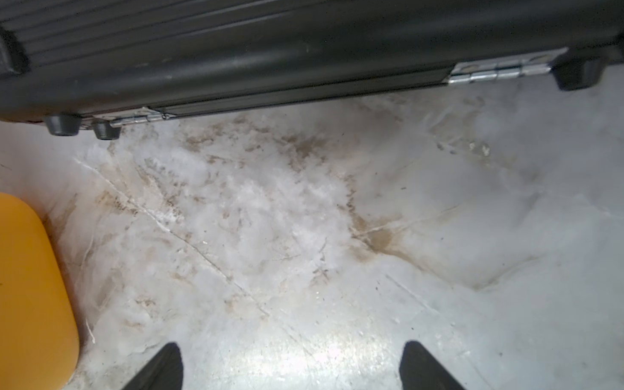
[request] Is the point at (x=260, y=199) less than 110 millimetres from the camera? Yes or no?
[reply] No
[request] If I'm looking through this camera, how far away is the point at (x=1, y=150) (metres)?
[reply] 0.201 metres
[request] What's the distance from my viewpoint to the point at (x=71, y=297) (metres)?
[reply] 0.201 metres
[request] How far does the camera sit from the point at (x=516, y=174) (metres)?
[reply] 0.140 metres
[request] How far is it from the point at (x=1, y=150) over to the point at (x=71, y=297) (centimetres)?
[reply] 11.6 centimetres
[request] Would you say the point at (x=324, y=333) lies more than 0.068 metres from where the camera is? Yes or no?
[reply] Yes
